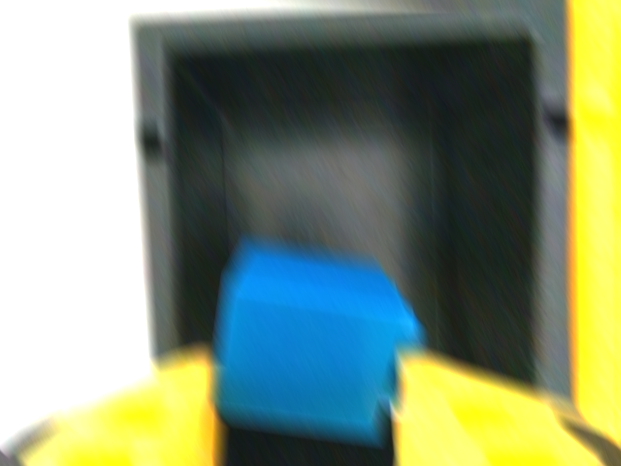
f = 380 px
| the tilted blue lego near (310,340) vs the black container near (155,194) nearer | The tilted blue lego. |
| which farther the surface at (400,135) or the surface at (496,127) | The surface at (400,135). |
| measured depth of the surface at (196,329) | 120 millimetres. |
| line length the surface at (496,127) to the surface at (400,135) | 59 millimetres. |
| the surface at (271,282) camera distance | 82 millimetres. |
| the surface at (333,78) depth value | 132 millimetres. |
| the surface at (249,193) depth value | 179 millimetres. |
